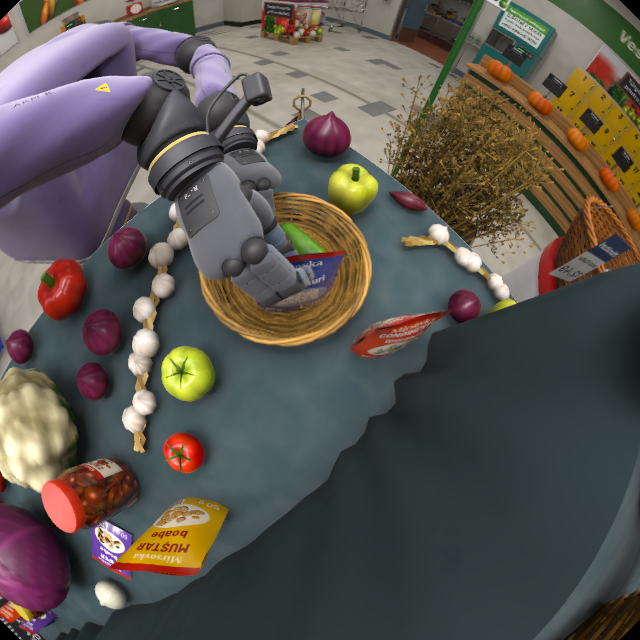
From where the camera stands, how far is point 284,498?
0.257 metres

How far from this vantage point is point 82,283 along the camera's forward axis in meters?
0.259

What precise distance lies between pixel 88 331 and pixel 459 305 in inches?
18.21

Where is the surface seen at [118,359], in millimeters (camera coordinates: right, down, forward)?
(-262, 51, 271)

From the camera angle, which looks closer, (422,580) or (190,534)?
(422,580)

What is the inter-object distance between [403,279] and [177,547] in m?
0.406

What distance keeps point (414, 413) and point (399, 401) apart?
0.180ft

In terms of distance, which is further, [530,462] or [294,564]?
[294,564]

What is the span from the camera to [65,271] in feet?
0.769

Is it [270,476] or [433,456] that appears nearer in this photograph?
[433,456]

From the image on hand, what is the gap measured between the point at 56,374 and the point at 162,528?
276mm

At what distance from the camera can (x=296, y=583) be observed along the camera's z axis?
12.1cm

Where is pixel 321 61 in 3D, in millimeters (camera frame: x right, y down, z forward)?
(18, -3152, 2124)

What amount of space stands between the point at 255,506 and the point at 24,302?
213.5 cm

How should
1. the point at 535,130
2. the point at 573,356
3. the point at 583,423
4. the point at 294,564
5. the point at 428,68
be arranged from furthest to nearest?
the point at 428,68, the point at 535,130, the point at 294,564, the point at 573,356, the point at 583,423

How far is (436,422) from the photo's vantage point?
0.599ft

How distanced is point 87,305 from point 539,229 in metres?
2.881

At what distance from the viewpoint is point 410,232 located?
0.377 meters

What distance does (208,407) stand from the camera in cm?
27.5

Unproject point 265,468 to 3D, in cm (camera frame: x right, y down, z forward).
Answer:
(-6.2, 16.9, 26.4)

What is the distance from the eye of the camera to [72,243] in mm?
342

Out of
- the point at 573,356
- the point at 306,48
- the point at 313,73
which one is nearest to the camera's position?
the point at 573,356

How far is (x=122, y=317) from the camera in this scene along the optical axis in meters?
0.286
